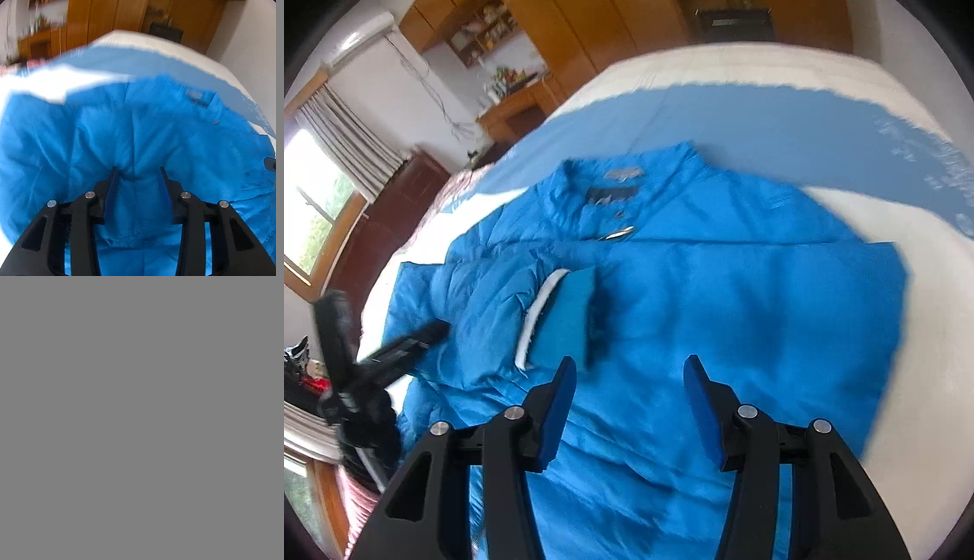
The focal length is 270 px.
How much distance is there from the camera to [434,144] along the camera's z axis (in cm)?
175.1

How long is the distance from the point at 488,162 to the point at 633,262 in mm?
2607

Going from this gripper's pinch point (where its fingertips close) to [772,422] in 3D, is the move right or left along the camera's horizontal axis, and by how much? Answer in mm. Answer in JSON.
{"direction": "right", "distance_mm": 43}

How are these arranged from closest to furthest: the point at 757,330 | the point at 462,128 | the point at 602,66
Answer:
the point at 757,330 < the point at 602,66 < the point at 462,128

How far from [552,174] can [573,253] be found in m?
0.148

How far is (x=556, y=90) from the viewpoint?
1685 mm

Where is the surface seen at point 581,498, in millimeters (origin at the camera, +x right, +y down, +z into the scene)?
(-31, 131, 128)

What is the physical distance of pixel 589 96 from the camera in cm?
54.5

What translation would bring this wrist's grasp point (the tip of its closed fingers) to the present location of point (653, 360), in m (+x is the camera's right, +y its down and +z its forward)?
(0.014, 0.006, 0.034)

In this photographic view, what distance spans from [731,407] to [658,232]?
0.538 ft

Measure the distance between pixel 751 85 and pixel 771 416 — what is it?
1.654 ft

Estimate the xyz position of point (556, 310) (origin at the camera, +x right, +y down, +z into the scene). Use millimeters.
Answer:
(-54, 14, 190)

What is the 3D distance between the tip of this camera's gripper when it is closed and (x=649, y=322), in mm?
50

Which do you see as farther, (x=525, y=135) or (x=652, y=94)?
(x=525, y=135)

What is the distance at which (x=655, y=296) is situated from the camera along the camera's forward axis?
183 mm

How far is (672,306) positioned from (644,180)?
0.150 meters

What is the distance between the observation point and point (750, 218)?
0.186 m

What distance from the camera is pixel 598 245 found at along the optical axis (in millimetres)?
225

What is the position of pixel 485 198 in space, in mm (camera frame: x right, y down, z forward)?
(-276, -180, 430)

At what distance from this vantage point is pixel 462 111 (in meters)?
1.883

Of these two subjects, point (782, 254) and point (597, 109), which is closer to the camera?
point (782, 254)

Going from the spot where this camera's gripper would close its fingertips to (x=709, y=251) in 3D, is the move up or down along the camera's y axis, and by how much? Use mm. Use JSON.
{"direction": "up", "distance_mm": 66}

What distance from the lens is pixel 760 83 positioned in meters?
0.323

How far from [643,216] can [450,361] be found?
0.227m

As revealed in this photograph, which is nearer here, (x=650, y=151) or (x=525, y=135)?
(x=650, y=151)

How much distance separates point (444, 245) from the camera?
1.373 feet

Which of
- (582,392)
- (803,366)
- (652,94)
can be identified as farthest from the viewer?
(652,94)
